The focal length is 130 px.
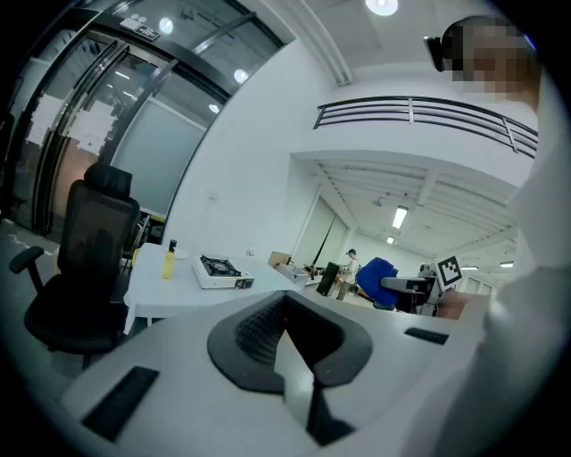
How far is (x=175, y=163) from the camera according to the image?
1.29m

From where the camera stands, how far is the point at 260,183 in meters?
1.85

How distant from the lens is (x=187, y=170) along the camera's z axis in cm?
122.2

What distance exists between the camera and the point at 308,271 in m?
3.73

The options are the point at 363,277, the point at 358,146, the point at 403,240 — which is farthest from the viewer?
the point at 403,240

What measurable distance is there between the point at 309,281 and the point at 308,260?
25.61 inches

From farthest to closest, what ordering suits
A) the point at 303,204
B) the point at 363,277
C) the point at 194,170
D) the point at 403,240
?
1. the point at 403,240
2. the point at 303,204
3. the point at 194,170
4. the point at 363,277

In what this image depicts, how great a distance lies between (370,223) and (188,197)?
16.779 feet

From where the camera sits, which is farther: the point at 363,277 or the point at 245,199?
the point at 245,199

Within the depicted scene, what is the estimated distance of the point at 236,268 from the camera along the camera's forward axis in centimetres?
86.3

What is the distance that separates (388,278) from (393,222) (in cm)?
308.7

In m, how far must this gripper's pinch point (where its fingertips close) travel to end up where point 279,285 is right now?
1.05

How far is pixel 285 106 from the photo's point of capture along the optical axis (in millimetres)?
1681

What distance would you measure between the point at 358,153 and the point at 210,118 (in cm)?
194.4

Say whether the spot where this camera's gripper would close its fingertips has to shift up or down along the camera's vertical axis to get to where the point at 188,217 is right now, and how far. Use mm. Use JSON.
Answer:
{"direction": "up", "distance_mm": 146}

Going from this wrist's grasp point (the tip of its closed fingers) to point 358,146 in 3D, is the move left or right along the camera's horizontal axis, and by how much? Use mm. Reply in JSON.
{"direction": "right", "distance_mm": 878}

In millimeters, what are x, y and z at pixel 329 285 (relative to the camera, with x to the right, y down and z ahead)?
(1373, 1762, 3679)

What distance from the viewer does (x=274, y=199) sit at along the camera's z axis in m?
2.11

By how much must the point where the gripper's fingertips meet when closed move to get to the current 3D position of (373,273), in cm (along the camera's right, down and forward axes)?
(20.6, 6.0, 16.5)

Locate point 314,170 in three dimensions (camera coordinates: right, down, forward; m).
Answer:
(0.603, -1.074, 2.454)

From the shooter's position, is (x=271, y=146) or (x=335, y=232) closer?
(x=271, y=146)

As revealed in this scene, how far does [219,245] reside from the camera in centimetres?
168.0

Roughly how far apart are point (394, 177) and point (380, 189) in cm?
55.3

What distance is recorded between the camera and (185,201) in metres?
1.25

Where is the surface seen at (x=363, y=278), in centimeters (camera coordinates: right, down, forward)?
(19.3, 12.6, 28.5)

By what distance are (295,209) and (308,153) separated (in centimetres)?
104.4

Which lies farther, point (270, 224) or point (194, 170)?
point (270, 224)
